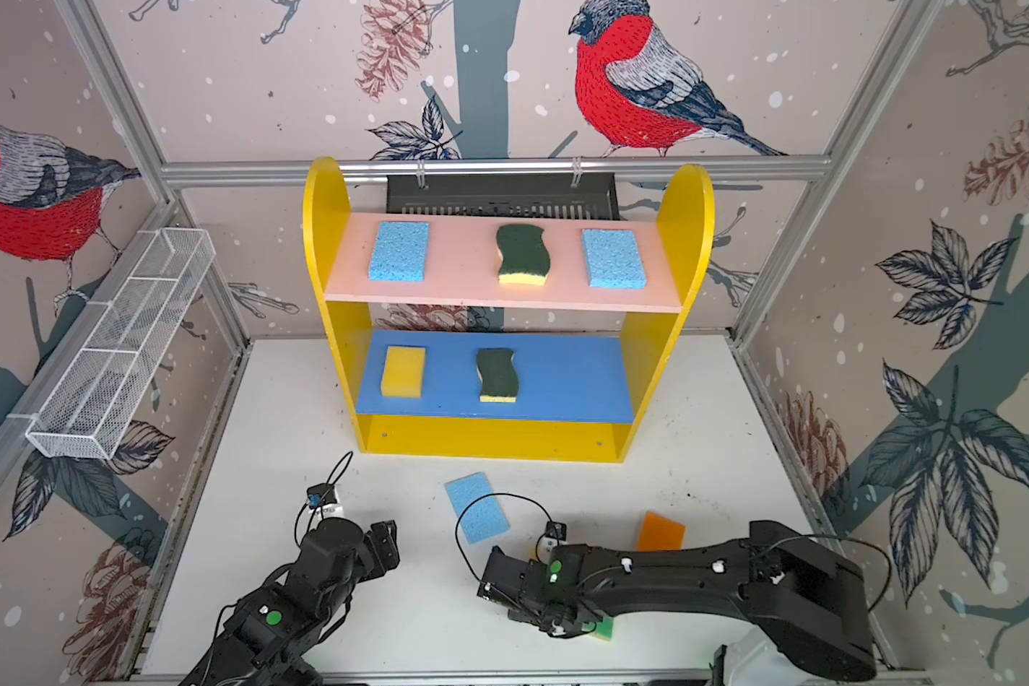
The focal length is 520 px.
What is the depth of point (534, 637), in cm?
82.4
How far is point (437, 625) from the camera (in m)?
0.833
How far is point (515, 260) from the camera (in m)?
0.738
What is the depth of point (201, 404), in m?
1.149
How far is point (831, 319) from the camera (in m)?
0.955
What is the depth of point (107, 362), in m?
0.768
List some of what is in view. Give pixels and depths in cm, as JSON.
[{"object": "black perforated metal tray", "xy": [441, 193], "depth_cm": 95.8}, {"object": "white wire basket", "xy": [94, 402], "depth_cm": 72.0}, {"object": "yellow shelf unit", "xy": [458, 334], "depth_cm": 126.0}]
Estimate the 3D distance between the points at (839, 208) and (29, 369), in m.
1.344
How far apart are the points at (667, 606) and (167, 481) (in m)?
0.906
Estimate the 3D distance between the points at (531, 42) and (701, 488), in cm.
82.2
